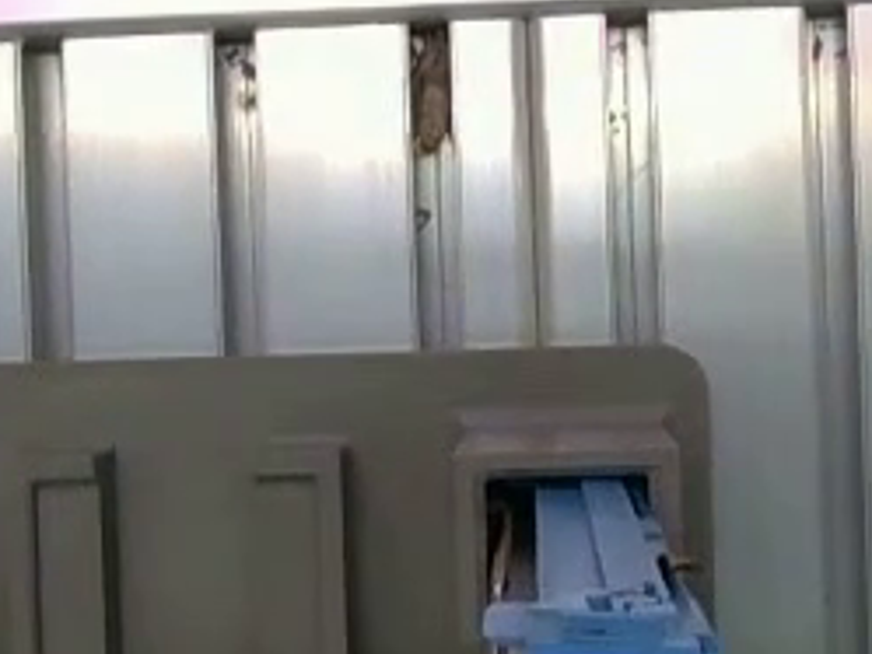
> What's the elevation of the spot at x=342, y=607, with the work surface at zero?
About 1.9 centimeters
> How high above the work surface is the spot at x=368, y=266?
About 0.0 centimeters
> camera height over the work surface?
About 27.7 centimeters
